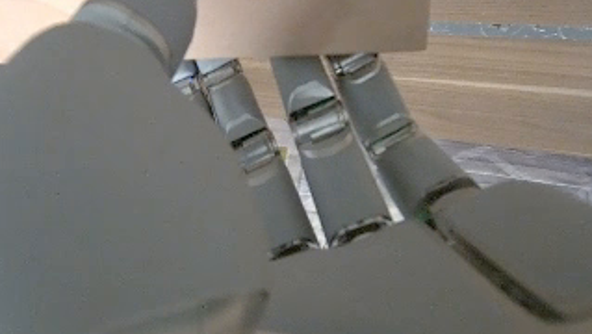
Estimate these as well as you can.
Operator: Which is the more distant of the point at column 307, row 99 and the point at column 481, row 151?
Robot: The point at column 481, row 151
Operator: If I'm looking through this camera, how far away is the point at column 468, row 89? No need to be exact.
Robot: Approx. 501mm
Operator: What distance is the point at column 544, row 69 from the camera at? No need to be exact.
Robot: Approx. 443mm
